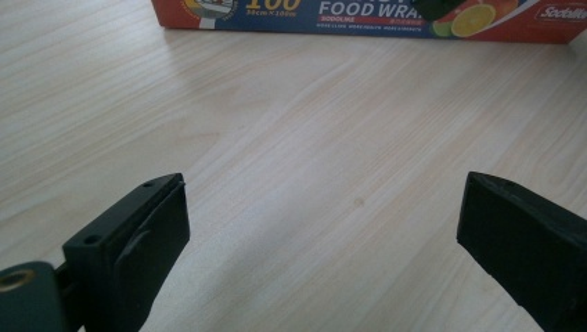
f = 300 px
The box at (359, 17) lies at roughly 8.7 in from the camera.
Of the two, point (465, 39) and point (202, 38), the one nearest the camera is point (202, 38).
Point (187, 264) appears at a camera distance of 5.9 in.
